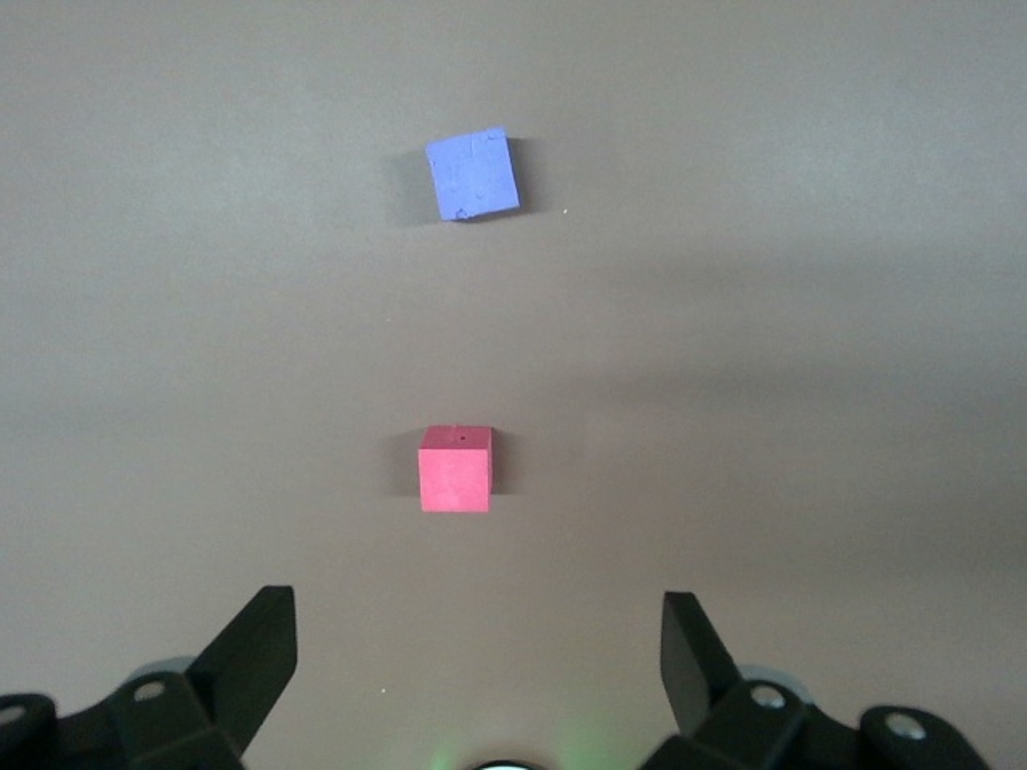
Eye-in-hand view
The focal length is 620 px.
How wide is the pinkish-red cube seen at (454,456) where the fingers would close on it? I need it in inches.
Approximately 2.4 inches.

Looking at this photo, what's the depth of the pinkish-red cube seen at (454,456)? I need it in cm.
About 53.4 centimeters.

